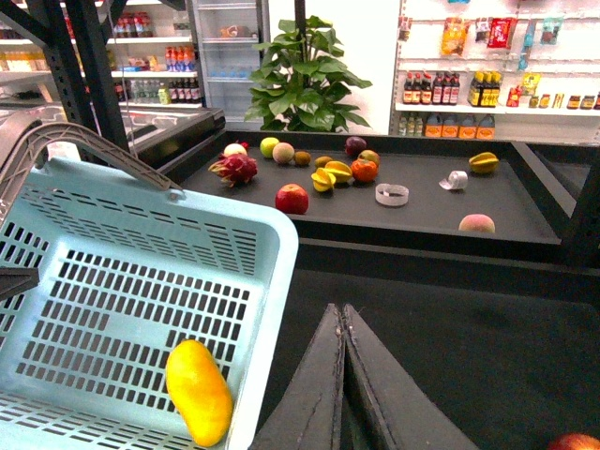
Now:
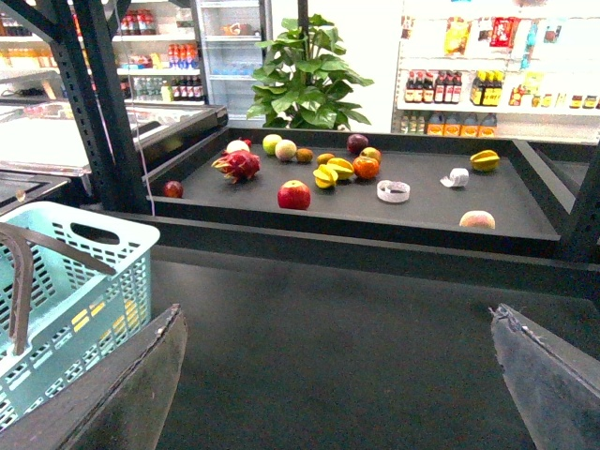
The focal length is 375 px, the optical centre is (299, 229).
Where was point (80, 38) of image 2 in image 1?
[73, 41]
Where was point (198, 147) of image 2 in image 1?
[195, 151]
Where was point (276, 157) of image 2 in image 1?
[273, 160]
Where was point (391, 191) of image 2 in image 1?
[389, 194]
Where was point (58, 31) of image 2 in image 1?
[50, 34]
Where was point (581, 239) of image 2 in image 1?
[582, 244]
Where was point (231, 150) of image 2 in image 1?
[228, 153]
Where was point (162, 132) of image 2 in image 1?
[159, 136]
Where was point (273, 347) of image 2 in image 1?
hidden
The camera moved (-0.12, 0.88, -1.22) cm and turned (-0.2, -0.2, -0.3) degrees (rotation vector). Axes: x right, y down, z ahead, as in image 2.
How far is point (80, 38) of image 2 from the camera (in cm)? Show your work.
In image 1: (73, 41)
Lens distortion: small
With the camera's turn undone = (73, 41) rotated by (0.2, 0.2, 0.3) degrees = (75, 39)
Disparity in x = 75 - 80 = -5 px, too small to triangulate
Estimated depth ≈ 81.2 cm
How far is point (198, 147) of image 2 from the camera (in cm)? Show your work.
In image 1: (195, 151)
Lens distortion: small
With the camera's turn undone = (195, 151) rotated by (0.2, 0.2, 0.3) degrees = (197, 149)
Disparity in y = 149 - 147 = 2 px, too small to triangulate
Estimated depth ≈ 139.2 cm
